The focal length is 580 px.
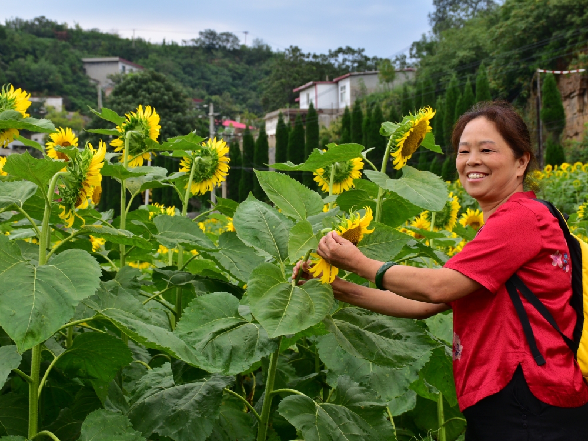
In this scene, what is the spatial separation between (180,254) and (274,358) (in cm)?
84

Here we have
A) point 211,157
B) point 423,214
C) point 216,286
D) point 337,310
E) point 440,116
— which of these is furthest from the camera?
point 440,116

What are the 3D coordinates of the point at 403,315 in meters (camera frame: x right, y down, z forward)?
(0.32, 0.27, 1.68)

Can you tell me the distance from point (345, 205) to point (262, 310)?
0.77 metres

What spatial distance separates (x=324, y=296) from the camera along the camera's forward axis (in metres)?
1.34

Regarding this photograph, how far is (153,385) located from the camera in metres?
1.66

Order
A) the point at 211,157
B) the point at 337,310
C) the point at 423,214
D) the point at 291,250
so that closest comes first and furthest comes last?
the point at 291,250 < the point at 337,310 < the point at 211,157 < the point at 423,214

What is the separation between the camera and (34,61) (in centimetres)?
7386

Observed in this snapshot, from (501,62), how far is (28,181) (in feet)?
104

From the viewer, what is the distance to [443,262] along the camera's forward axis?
2.03 metres

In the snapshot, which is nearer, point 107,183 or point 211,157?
point 211,157

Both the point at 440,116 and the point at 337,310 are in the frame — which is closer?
the point at 337,310

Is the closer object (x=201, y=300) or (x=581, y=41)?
(x=201, y=300)

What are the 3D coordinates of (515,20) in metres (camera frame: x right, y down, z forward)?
(11.55, -10.42, 30.16)

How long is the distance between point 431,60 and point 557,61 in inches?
635

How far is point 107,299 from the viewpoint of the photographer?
4.99 ft

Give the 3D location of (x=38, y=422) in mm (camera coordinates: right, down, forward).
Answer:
(-694, 549, 1605)

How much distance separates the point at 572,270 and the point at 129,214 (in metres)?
1.55

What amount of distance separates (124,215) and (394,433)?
1.16 meters

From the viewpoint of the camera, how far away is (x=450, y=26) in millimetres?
62173

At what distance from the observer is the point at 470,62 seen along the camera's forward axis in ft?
121

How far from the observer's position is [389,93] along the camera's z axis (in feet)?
130

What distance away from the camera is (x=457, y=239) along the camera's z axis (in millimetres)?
2722
